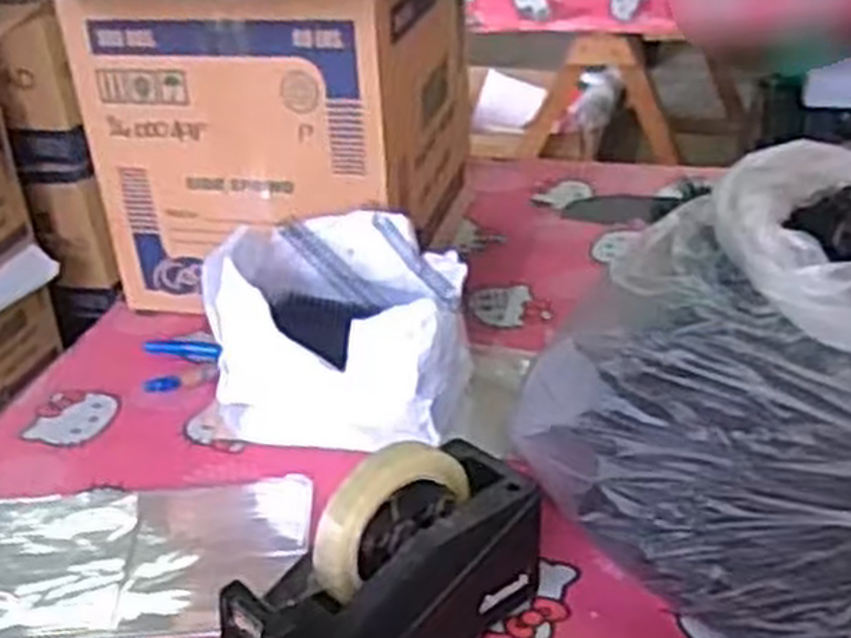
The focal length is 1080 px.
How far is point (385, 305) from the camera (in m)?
0.80
